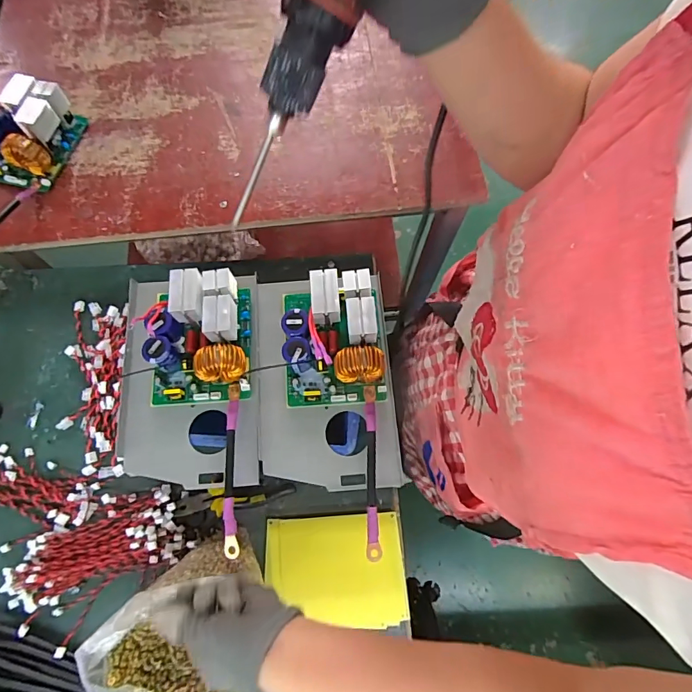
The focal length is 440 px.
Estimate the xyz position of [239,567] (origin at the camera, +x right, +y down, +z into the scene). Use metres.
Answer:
(-0.124, 0.256, 0.508)

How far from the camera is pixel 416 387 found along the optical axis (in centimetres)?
52.8

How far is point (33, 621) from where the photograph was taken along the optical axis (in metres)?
0.528

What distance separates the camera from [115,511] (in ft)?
1.873

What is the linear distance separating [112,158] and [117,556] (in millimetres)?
579

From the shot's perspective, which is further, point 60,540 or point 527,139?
point 60,540

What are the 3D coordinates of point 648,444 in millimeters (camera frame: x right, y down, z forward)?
(122, 40, 182)

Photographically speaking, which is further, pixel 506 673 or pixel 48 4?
pixel 48 4

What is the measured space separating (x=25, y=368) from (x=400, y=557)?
0.599m

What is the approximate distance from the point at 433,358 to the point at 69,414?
0.514m

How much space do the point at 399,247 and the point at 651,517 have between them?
2.055 ft

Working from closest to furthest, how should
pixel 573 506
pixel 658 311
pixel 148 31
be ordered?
1. pixel 658 311
2. pixel 573 506
3. pixel 148 31

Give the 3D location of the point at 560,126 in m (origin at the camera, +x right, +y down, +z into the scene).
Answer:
(0.162, -0.167, 0.338)

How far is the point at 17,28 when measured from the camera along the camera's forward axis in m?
0.739

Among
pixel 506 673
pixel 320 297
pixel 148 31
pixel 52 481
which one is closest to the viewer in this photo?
pixel 506 673

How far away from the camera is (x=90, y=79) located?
2.401 feet

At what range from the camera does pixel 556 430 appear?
8.67 inches

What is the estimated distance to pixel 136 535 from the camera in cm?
55.0

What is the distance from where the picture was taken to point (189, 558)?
0.515m

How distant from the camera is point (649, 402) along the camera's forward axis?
0.183m

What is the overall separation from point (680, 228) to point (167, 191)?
2.150ft

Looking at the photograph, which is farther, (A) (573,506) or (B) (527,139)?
(B) (527,139)

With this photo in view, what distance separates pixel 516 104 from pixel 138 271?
0.589m
